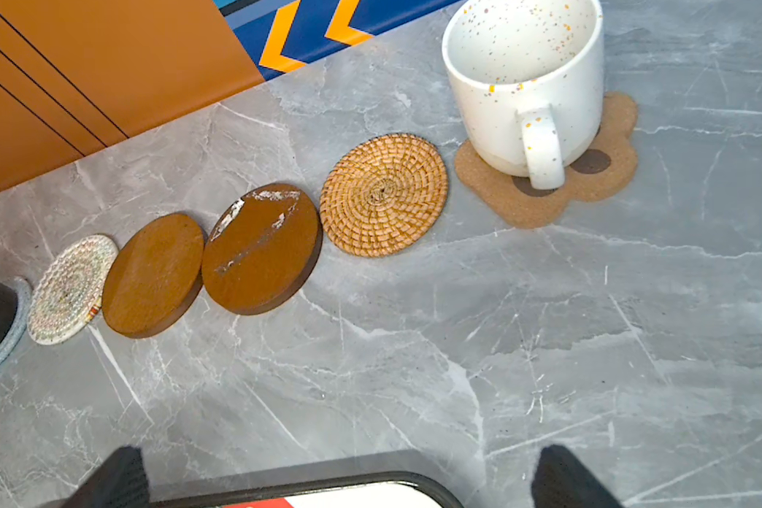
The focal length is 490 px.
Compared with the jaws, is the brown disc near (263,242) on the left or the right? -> Left
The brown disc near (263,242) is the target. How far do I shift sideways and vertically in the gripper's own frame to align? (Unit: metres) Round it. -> Left 0.06 metres and down 0.13 metres
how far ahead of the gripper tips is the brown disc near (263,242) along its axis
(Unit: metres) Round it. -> Approximately 0.28 metres
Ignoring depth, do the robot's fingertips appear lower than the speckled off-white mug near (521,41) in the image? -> Yes
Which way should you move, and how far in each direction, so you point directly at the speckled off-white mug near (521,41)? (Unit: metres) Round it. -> Right 0.13 metres and up 0.02 metres
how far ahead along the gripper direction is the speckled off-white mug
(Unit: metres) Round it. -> Approximately 0.28 metres
